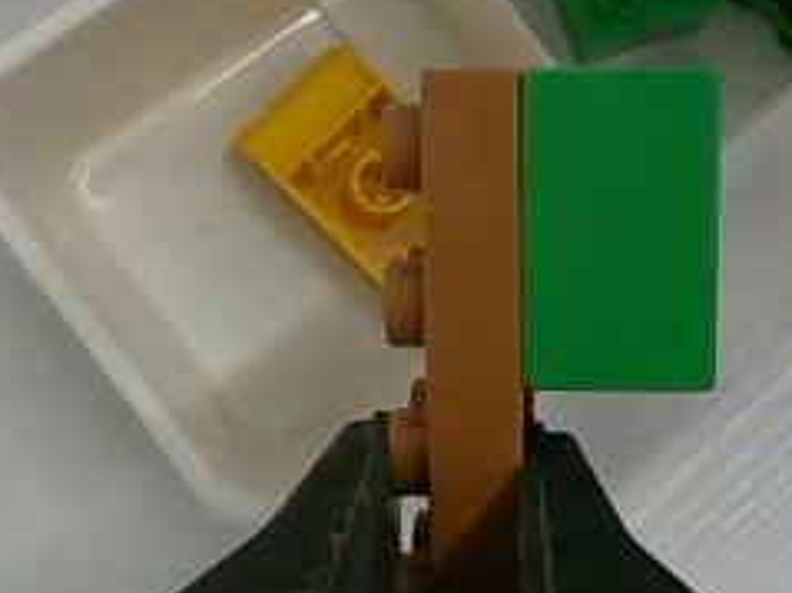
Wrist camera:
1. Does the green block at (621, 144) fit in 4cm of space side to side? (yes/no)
yes
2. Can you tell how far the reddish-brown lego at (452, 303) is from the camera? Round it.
around 12cm
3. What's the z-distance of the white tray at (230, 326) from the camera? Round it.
around 28cm
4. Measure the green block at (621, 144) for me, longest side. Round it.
around 3cm
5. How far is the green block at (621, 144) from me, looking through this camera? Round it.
around 12cm
